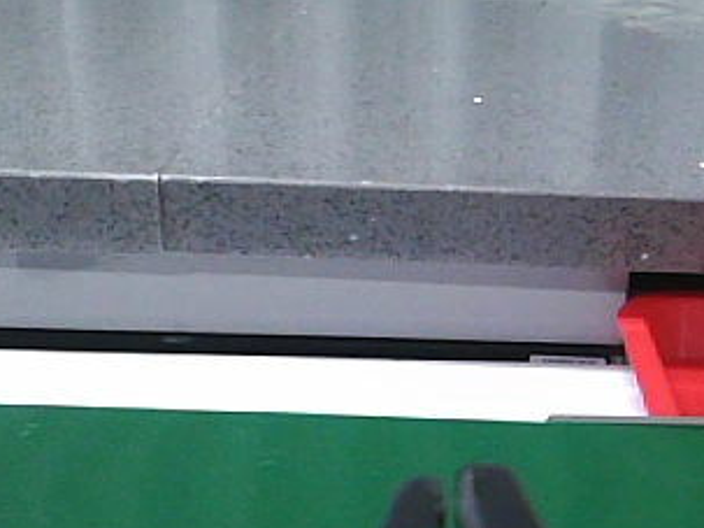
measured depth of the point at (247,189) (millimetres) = 536
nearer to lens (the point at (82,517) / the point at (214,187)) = point at (82,517)
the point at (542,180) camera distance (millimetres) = 534
